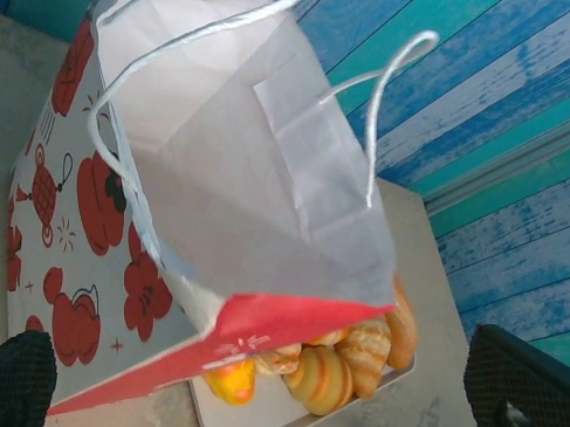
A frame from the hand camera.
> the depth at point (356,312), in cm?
The depth is 22.6 centimeters.
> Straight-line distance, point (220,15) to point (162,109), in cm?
Somewhere around 11.2 centimeters.
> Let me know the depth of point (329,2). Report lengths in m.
Approximately 0.537 meters.
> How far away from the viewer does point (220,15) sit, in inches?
Roughly 11.2 inches from the viewpoint.
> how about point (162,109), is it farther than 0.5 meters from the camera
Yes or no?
no
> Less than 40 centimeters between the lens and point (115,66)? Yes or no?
yes
